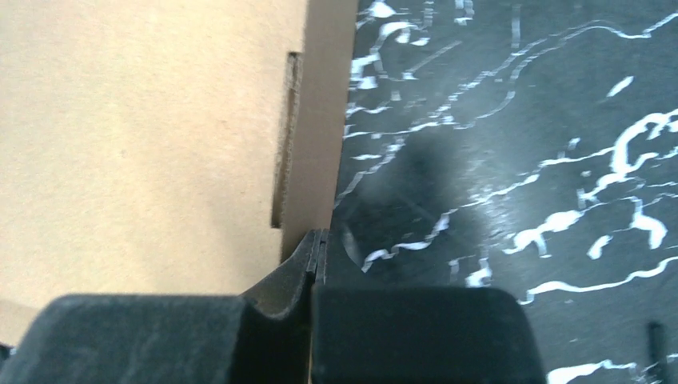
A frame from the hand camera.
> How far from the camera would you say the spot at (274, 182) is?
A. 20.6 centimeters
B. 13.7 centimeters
B.
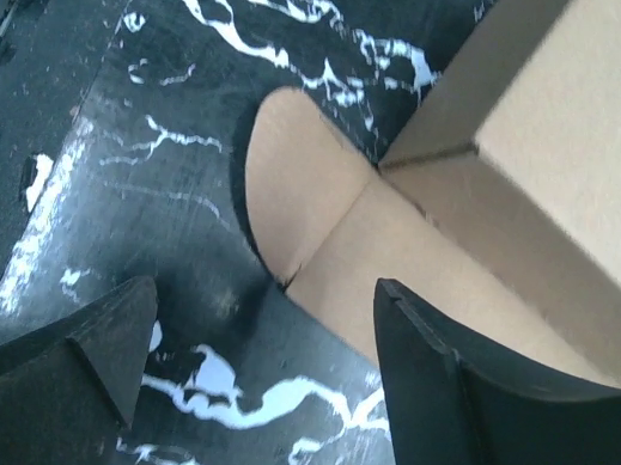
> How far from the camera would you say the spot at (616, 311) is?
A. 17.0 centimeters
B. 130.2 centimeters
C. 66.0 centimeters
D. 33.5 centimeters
A.
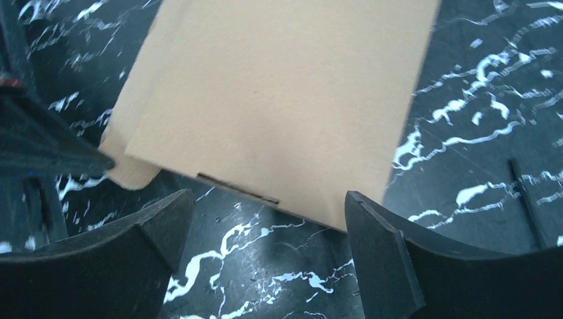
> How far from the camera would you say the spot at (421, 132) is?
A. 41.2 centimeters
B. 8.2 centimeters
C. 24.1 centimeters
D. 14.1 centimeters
C.
